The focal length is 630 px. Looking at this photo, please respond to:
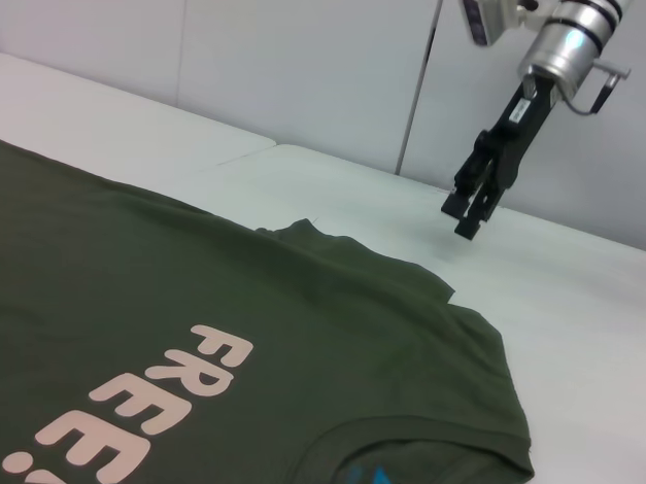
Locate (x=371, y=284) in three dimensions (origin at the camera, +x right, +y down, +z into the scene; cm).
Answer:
(4.0, 3.5, 51.5)

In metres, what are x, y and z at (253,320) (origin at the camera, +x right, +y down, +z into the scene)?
(-0.050, 0.057, 0.454)

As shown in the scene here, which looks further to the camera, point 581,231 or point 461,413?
point 581,231

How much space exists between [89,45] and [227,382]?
31.68 inches

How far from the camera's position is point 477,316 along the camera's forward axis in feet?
1.663

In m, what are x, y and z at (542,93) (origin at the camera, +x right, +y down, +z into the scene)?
(0.188, -0.128, 0.547)

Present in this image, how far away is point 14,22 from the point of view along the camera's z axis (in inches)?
41.21

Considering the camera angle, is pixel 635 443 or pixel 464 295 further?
pixel 464 295

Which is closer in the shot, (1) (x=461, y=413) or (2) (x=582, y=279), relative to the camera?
(1) (x=461, y=413)

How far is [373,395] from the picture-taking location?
39.9 centimetres

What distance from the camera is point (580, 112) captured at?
2.366 ft

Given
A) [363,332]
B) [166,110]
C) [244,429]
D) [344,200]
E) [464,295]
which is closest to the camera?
[244,429]

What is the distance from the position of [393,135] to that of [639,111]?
297mm

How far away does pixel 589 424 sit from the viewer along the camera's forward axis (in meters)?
0.420

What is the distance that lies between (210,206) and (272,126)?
12.52 inches

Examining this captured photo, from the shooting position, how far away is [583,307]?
591 mm

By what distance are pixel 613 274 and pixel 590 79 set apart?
9.31 inches

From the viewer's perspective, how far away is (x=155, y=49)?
964mm

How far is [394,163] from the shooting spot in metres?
0.874

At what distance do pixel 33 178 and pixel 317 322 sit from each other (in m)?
0.338

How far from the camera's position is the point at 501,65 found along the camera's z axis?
78.3 cm

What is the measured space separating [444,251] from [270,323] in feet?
0.861

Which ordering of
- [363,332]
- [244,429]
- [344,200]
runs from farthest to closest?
[344,200], [363,332], [244,429]
